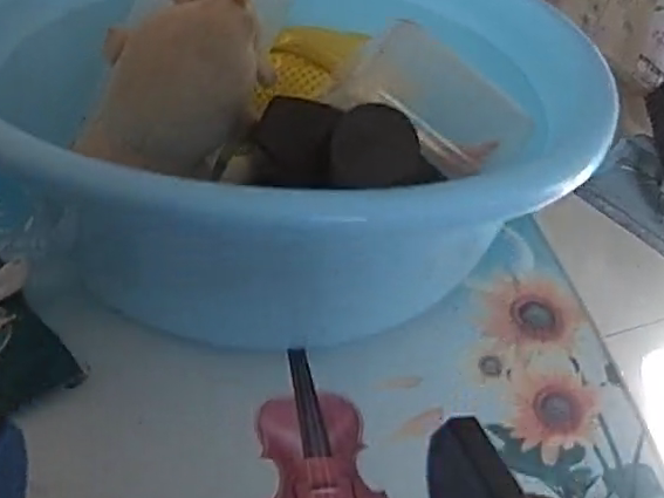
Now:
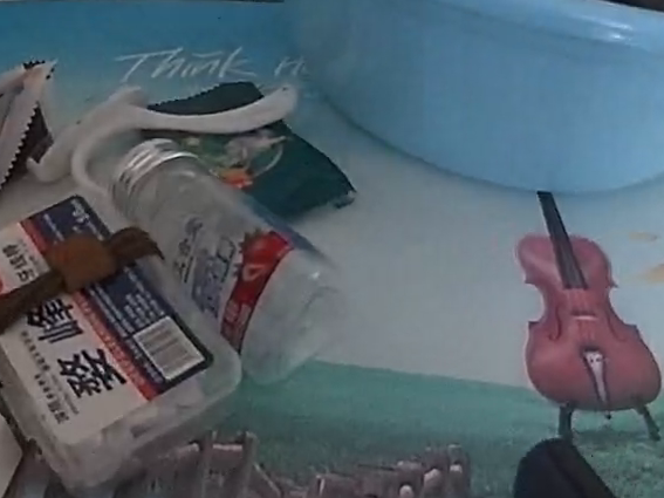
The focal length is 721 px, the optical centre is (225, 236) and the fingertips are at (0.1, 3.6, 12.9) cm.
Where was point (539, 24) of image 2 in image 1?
[224, 224]
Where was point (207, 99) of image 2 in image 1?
out of view
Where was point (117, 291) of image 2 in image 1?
out of view
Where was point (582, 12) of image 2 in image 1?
[269, 207]
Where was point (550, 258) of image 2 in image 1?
[293, 424]
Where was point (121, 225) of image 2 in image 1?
out of view
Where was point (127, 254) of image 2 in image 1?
out of view
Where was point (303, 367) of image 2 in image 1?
out of view
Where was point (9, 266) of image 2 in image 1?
out of view
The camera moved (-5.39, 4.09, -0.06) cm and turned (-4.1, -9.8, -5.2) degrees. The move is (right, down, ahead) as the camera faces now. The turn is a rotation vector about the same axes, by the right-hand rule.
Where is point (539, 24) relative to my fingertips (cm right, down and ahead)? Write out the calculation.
Match in image 1: (224, 224)
Lens distortion: too large to triangulate
Estimated depth ~ 16.4 cm
Right of the camera ~ 7.9 cm
Down from the camera ~ -5.4 cm
Offset = (right, down, depth) - fingertips = (7.9, -5.4, 16.4) - (0.1, 3.6, 12.9) = (7.8, -9.0, 3.5) cm
Between the fingers? no
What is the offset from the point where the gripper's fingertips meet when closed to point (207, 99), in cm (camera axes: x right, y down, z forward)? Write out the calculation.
Match in image 1: out of view, so can't triangulate
Estimated depth ~ 29.0 cm
Right of the camera = (x - centre x) * depth / focal length = (207 - 225) * 29.0 / 721 = -0.7 cm
Down from the camera = (y - centre y) * depth / focal length = (99 - 236) * 29.0 / 721 = -5.5 cm
Offset = (right, down, depth) - fingertips = (-0.7, -5.5, 29.0) - (0.1, 3.6, 12.9) = (-0.8, -9.1, 16.1) cm
Between the fingers? no
